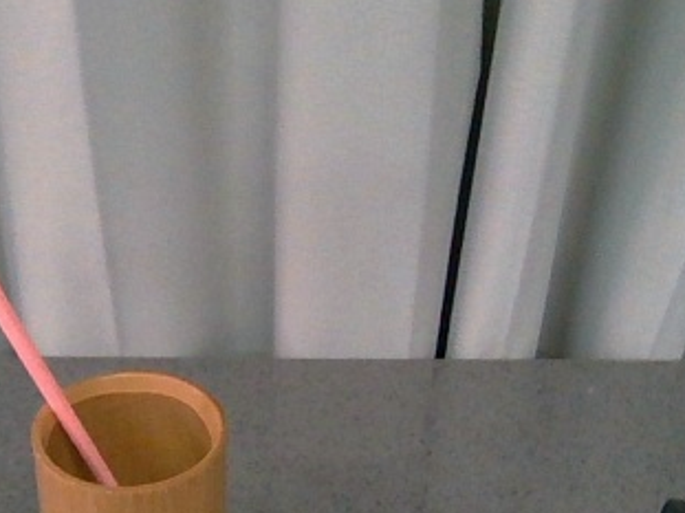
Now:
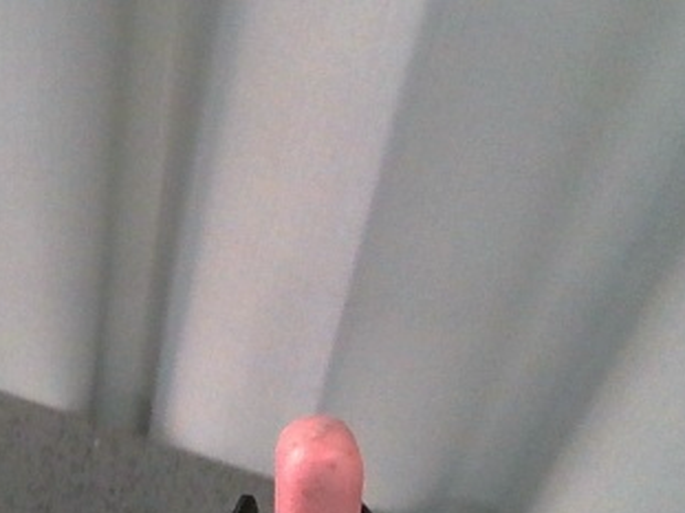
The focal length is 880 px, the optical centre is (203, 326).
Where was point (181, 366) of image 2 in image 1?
[26, 301]
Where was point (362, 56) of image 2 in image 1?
[63, 63]
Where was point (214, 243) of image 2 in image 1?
[21, 205]
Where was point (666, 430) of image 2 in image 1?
[311, 240]
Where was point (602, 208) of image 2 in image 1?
[231, 122]
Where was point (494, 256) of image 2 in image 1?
[180, 164]
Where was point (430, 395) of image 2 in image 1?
[180, 267]
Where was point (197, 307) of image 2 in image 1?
[23, 254]
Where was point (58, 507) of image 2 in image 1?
out of view
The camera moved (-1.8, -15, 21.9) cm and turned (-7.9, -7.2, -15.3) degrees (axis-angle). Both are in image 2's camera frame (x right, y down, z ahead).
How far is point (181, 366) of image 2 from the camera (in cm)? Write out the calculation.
Match in image 1: (26, 301)
Lens distortion: small
With the camera's turn undone = (26, 301) rotated by (7.9, 7.2, 15.3) degrees = (165, 150)
Disparity in y = 150 - 366 = -216 px
Pixels from centre = 150 - 326 = -176 px
Depth = (focal length * move down - pixels from centre * move ahead) / disparity = (880 * (-15) - (-176) * 21.9) / (-216) = (-13200 - (-3854.4)) / (-216) = -9345.6 / (-216) = 43.3 cm
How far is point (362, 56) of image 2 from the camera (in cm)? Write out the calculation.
Match in image 1: (63, 63)
Lens distortion: small
With the camera's turn undone = (63, 63) rotated by (7.9, 7.2, 15.3) degrees = (263, -87)
Disparity in y = -87 - 56 = -143 px
Pixels from centre = -87 - 326 = -413 px
Depth = (focal length * move down - pixels from centre * move ahead) / disparity = (880 * (-15) - (-413) * 21.9) / (-143) = (-13200 - (-9044.7)) / (-143) = -4155.3 / (-143) = 29.1 cm
